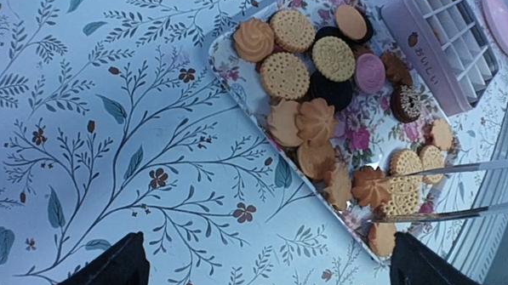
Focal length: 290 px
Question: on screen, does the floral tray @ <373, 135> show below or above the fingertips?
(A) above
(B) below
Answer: (A)

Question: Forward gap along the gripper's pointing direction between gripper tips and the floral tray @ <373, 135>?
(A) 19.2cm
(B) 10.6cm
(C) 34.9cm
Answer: (A)

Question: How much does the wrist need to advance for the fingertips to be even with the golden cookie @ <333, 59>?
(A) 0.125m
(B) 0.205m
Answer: (B)

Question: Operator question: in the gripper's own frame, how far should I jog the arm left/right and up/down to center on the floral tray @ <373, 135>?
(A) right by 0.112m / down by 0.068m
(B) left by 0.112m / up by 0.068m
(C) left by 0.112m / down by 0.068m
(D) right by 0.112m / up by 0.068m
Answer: (A)

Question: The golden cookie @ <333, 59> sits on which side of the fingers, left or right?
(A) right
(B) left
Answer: (A)

